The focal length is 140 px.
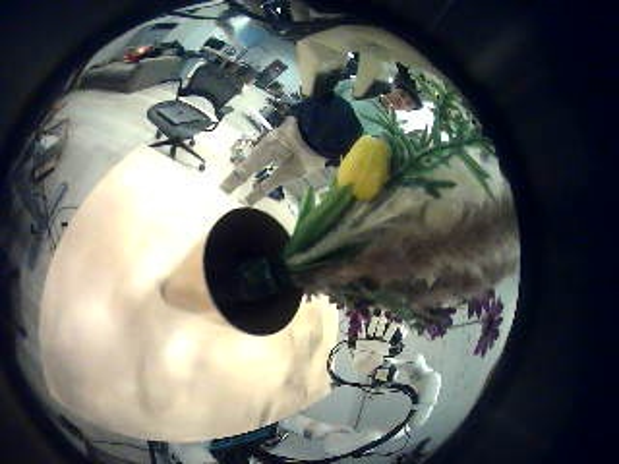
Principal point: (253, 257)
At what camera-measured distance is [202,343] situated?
27.1cm

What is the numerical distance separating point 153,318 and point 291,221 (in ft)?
6.487

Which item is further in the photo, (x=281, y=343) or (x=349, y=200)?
(x=281, y=343)

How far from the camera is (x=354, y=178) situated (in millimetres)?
65

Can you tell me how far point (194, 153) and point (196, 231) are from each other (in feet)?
4.135

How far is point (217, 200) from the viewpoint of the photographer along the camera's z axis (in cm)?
40.7

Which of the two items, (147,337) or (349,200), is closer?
(349,200)

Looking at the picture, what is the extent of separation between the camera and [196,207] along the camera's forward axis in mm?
353

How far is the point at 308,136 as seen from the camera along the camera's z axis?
630mm

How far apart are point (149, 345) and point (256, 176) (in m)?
2.034

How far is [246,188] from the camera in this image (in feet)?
5.288

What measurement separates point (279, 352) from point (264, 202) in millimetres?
1625

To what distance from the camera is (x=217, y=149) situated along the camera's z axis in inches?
59.97

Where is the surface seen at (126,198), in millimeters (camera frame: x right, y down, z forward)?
(-282, -132, 241)

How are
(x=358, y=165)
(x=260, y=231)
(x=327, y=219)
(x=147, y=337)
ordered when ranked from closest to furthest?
(x=358, y=165), (x=327, y=219), (x=260, y=231), (x=147, y=337)

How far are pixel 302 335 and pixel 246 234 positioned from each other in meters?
0.498

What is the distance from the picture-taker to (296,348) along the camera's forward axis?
0.451 meters

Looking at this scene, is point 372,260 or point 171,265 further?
point 171,265

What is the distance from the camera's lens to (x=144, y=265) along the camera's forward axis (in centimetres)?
24.0

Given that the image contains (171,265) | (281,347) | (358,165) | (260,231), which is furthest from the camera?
(281,347)

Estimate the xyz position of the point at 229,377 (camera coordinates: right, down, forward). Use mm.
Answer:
(-58, 289, 280)

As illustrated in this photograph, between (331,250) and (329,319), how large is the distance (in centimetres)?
75.4

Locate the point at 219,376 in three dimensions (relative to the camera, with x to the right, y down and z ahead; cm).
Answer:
(-7.8, 27.2, 26.8)
